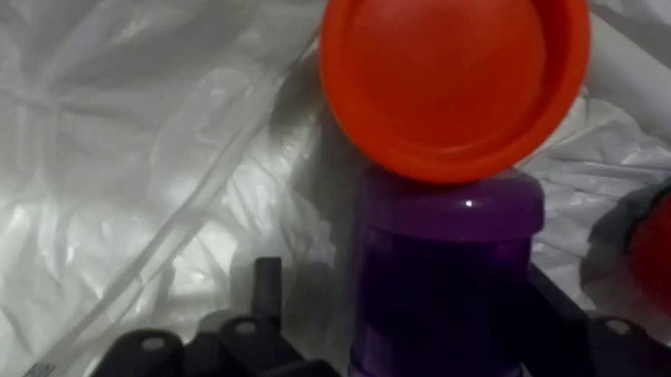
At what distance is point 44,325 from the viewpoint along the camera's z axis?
0.147 m

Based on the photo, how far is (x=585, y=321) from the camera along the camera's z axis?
0.420 ft

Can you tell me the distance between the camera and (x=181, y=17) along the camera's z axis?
142mm

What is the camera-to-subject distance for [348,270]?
16.2 cm

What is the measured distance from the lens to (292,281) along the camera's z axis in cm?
16.2

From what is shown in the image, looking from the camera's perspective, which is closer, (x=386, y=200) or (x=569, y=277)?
(x=386, y=200)

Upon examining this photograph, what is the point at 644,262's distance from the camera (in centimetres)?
15.5

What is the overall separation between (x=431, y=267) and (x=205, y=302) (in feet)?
0.223

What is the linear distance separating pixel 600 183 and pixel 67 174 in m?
0.143

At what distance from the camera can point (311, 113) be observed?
154 mm

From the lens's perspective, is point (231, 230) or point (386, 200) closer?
point (386, 200)

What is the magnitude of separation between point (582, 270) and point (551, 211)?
0.067ft

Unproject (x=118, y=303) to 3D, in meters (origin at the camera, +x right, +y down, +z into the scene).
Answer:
(-0.059, 0.032, 0.153)

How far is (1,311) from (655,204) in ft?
0.576

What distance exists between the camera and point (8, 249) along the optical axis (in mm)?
146

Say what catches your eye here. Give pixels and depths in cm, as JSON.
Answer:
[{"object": "plastic bag", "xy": [42, 152], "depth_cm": 14.4}, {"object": "purple tub", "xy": [445, 302], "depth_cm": 13.2}]

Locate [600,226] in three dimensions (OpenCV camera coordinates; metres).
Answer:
(0.073, 0.011, 0.165)
